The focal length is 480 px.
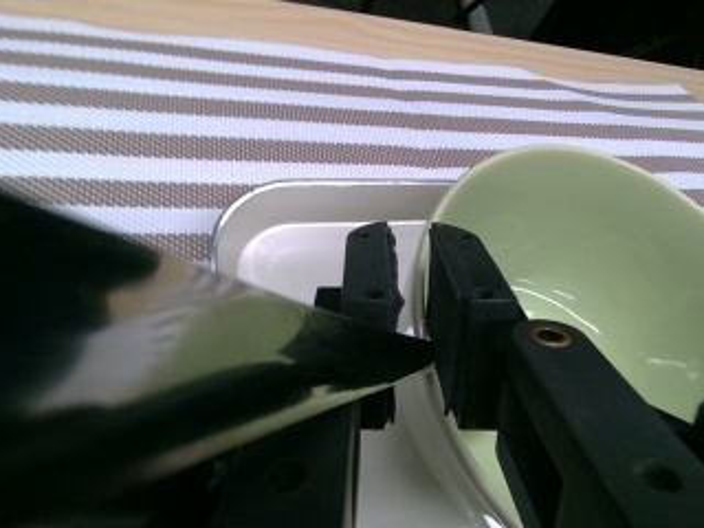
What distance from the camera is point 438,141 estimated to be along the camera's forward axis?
22.5 cm

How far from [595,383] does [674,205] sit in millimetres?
114

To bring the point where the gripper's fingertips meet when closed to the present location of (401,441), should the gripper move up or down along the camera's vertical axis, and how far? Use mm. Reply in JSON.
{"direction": "down", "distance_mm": 55}

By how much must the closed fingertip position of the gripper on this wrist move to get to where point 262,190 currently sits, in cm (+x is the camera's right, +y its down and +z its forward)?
(-4.7, -2.7, 5.6)

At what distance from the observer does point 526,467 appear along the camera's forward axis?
7.0 cm

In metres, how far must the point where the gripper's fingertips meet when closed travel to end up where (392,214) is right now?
0.09

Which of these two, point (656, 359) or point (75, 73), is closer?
point (656, 359)

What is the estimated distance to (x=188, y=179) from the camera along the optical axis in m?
0.18

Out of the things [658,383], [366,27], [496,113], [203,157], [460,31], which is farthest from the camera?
[460,31]

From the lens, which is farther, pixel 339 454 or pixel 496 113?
pixel 496 113

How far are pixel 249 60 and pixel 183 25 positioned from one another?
40mm

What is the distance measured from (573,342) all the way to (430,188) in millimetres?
126

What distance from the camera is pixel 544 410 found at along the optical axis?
62 mm

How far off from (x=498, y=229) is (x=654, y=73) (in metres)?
0.29

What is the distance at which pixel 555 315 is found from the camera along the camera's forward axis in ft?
0.57

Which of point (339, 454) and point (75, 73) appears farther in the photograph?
point (75, 73)

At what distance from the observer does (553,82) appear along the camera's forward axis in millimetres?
286

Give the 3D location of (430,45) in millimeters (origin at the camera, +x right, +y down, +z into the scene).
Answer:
(48, -135, 291)

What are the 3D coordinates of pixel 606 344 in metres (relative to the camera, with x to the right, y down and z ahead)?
(0.094, 0.030, 0.172)

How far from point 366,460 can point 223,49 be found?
7.53 inches

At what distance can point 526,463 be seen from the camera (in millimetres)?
70

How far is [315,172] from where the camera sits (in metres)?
0.20

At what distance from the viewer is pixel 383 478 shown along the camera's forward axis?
0.15 meters

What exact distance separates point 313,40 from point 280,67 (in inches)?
1.77

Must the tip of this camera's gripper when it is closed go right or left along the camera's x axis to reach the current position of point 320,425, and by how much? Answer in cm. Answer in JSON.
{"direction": "left", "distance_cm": 2.0}

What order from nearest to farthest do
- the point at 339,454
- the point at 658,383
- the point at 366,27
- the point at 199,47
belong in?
the point at 339,454, the point at 658,383, the point at 199,47, the point at 366,27

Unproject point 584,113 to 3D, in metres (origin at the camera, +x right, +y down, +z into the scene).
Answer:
(0.132, -0.086, 0.263)
